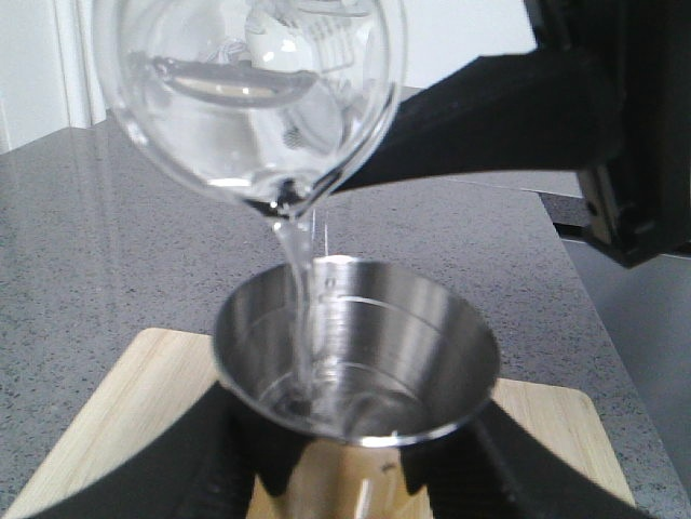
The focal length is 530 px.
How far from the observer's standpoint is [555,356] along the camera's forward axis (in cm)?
38.1

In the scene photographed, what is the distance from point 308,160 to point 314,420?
0.173ft

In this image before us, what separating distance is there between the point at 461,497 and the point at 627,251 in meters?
0.075

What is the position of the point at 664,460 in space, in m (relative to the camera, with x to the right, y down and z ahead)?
(0.180, 0.126, 0.304)

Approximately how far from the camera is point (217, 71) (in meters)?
0.089

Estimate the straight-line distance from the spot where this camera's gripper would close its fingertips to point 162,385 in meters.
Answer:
0.208

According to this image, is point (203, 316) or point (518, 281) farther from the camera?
point (518, 281)

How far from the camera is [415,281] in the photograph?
0.105 metres

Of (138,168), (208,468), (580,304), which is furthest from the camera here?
(138,168)

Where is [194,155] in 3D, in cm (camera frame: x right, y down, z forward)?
(-2.5, -1.3, 8.7)

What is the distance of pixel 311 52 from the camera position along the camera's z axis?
0.094 m

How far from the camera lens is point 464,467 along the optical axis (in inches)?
3.27

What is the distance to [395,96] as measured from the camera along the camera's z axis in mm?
93

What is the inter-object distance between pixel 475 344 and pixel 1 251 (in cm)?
44.8

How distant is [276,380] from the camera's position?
10.5cm

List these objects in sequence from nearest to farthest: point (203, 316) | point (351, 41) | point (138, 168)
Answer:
point (351, 41)
point (203, 316)
point (138, 168)

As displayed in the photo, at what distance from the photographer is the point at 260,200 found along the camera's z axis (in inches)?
3.59

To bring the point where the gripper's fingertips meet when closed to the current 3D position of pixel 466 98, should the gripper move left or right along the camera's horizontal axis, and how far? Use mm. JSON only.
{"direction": "right", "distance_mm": 24}

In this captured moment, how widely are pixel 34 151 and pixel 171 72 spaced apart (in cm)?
63.6

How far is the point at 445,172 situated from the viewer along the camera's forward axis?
0.107 m

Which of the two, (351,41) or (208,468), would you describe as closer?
(208,468)

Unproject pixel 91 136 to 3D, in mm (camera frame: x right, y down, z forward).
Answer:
(-327, -129, 689)

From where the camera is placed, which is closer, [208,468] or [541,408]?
[208,468]

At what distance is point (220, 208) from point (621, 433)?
15.61 inches

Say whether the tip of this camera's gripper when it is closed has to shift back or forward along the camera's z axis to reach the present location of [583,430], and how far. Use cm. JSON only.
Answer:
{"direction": "forward", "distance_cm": 17.9}

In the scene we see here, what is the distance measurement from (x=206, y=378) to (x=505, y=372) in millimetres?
195

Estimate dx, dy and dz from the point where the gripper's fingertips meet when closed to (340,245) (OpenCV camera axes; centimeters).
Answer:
(-0.5, -2.5, 38.2)
